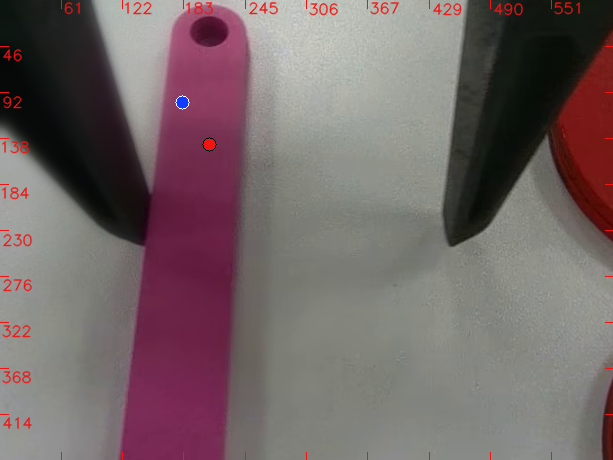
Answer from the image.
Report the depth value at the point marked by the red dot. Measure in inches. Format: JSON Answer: {"estimate_in": 5.1}
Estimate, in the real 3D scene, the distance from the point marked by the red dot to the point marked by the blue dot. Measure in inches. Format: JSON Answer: {"estimate_in": 0.5}
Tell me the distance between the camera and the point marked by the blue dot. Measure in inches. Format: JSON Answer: {"estimate_in": 5.2}
